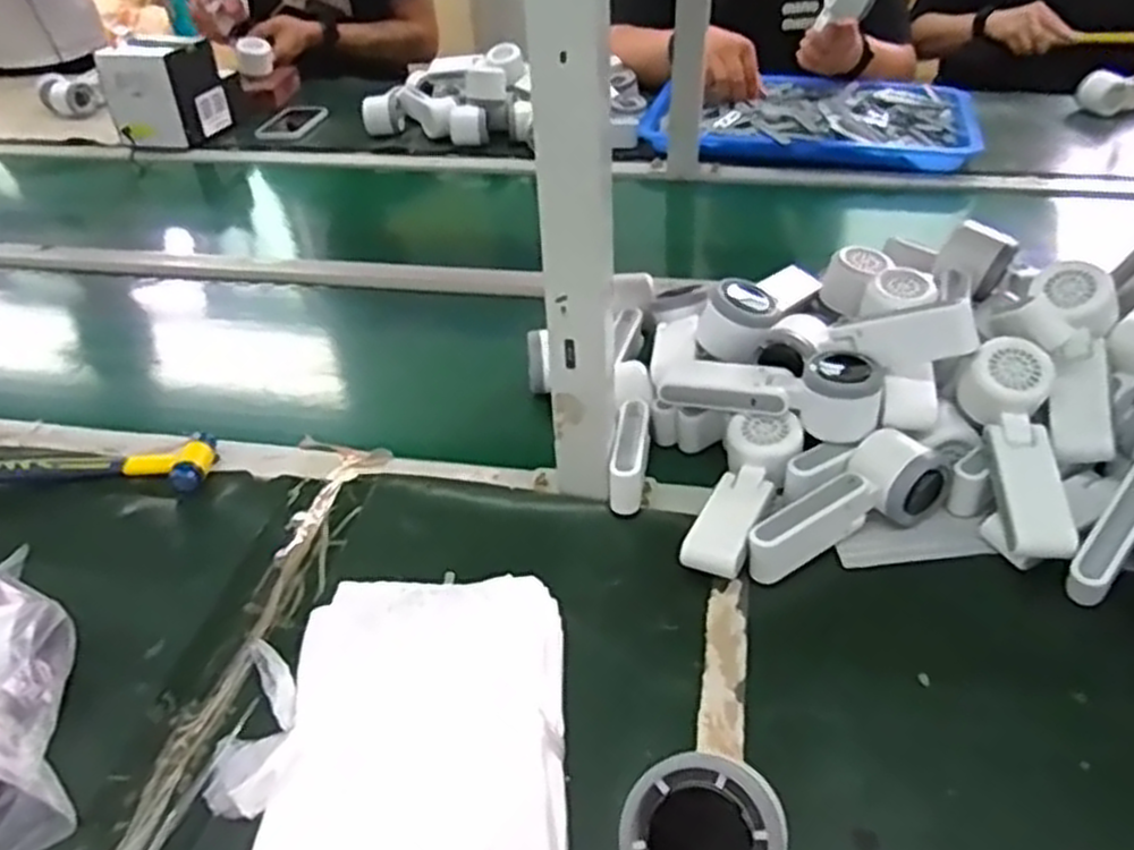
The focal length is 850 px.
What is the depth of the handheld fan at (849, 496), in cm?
61.0
